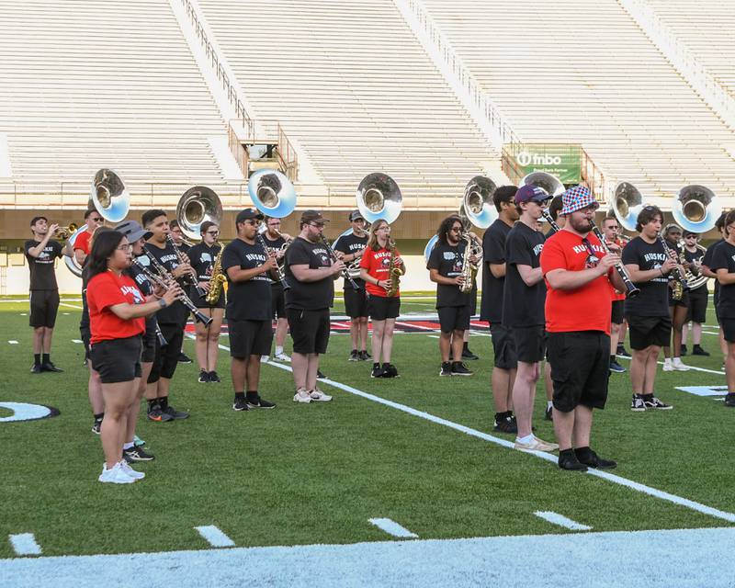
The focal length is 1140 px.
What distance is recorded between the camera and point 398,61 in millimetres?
38000

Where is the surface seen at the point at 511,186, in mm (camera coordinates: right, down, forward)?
(1056, -786, 8406)

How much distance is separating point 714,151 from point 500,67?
7.73 metres

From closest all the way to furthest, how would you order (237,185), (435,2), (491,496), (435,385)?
(491,496)
(435,385)
(237,185)
(435,2)

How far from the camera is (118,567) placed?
15.8 feet

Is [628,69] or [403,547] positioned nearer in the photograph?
[403,547]

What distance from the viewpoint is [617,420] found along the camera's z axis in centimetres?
867

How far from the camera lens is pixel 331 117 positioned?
34375 millimetres

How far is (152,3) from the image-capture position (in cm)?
3916

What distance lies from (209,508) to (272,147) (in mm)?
26723

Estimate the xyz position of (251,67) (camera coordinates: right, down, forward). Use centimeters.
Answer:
(-366, -712, 3600)

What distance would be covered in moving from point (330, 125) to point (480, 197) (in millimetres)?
18926

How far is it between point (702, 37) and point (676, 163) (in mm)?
9657

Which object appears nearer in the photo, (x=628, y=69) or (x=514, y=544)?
(x=514, y=544)

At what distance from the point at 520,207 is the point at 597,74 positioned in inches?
1285

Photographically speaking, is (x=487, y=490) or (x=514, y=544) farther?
(x=487, y=490)

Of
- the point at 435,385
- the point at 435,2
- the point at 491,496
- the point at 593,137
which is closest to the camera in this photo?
the point at 491,496

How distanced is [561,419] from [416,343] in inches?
331

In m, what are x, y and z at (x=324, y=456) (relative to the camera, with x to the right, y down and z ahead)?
(-0.27, 1.04, 7.34)

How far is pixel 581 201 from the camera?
259 inches

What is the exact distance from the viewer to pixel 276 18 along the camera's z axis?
128 feet

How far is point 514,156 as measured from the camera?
106ft

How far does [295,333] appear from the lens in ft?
31.5
